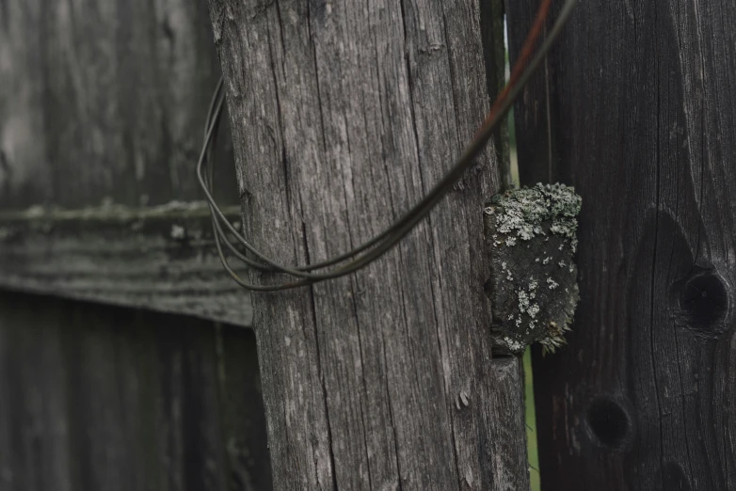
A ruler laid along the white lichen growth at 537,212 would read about 39 millimetres.
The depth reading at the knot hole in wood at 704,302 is 391 millimetres.
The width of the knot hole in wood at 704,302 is 22 millimetres.
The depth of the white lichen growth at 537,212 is 389 millimetres.
